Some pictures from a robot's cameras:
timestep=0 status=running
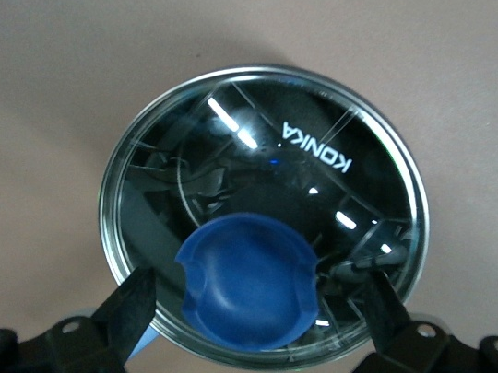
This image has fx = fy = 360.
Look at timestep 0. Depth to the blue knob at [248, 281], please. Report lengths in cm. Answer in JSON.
{"answer_cm": 14.8}

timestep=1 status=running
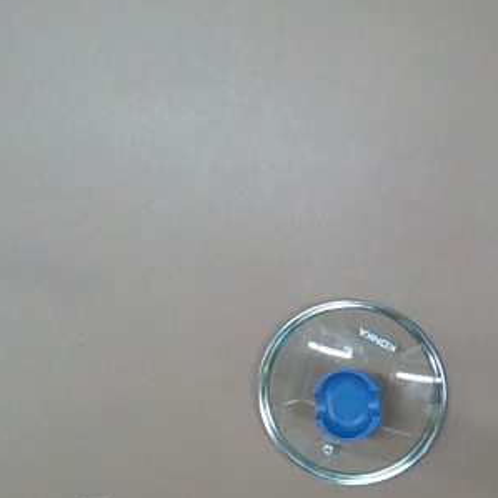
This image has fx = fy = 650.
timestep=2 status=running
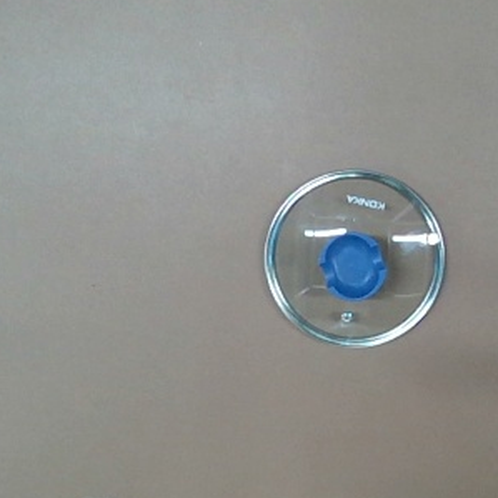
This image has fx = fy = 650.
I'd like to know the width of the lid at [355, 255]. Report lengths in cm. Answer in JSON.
{"answer_cm": 17.3}

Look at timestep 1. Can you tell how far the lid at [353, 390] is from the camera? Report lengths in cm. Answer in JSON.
{"answer_cm": 54.6}

